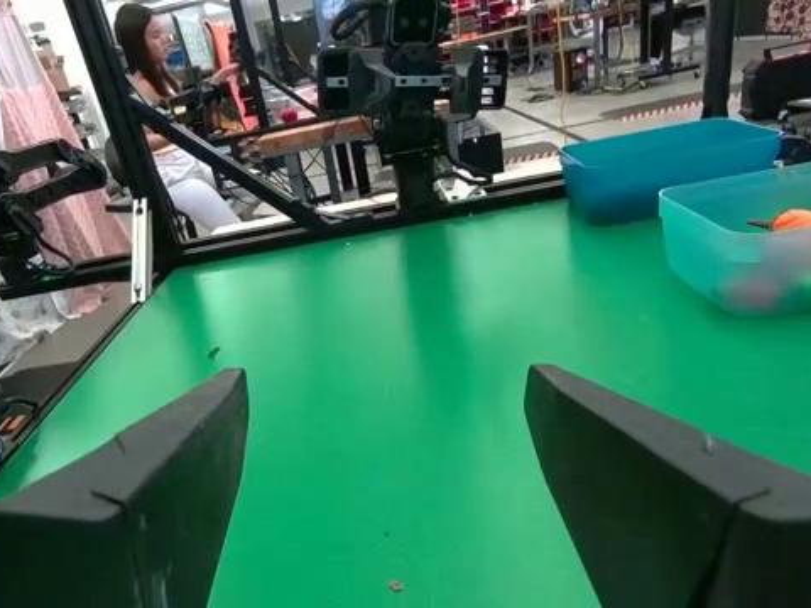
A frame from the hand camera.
From the end effector fingertips to the translucent teal basket @ column 794, row 271 it is 40.4 cm.
